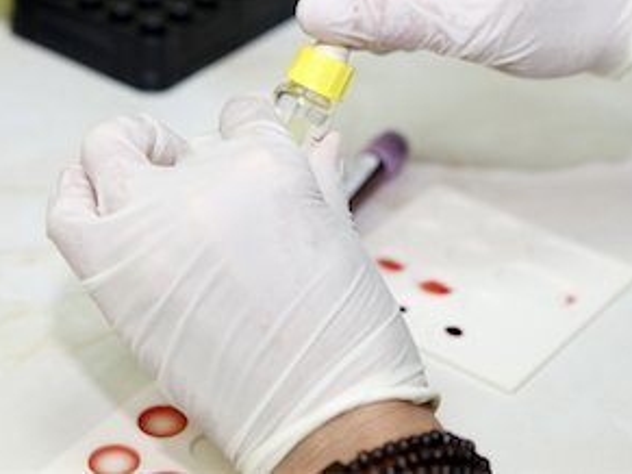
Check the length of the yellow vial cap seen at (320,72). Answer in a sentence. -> End to end, the yellow vial cap seen at (320,72) spans about 0.9 inches.
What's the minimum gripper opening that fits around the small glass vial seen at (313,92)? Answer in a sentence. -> The physical width of the small glass vial seen at (313,92) comes out to 0.9 inches.
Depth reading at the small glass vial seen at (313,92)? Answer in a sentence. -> Relative to the camera, the small glass vial seen at (313,92) sits at a depth of 37.4 inches.
